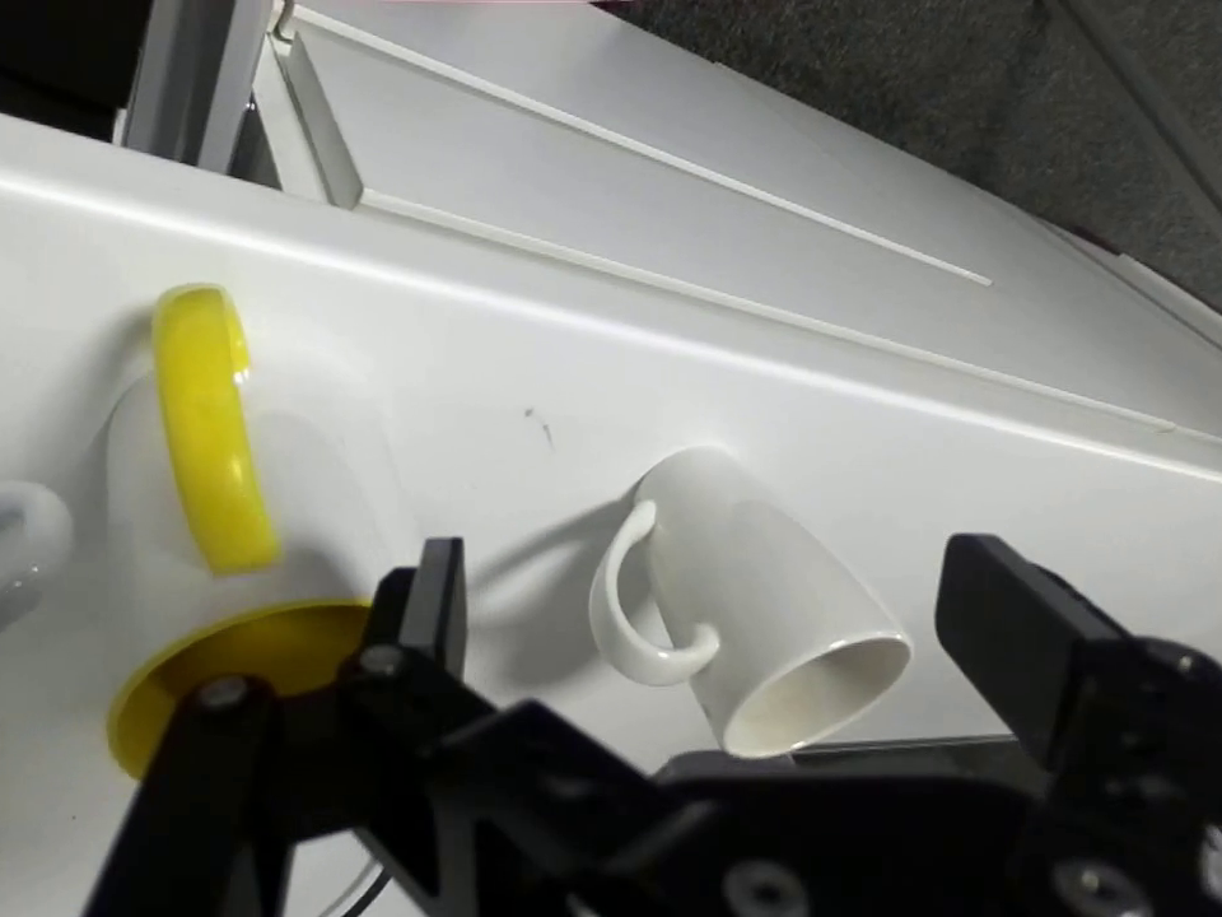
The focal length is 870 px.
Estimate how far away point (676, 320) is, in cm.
31.5
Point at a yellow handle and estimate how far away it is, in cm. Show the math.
Location: (199, 345)
Opposite edges: (167, 436), (244, 424)
Apparent span = sqrt((244 - 167)^2 + (436 - 424)^2) = 78 px
True span ≈ 1.5 cm
Distance from the camera = focal length * true span / apparent span = 870 * 1.5 / 78 = 16.7 cm
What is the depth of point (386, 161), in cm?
32.2
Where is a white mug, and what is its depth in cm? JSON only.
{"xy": [787, 657], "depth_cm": 26.7}
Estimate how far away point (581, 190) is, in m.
0.402
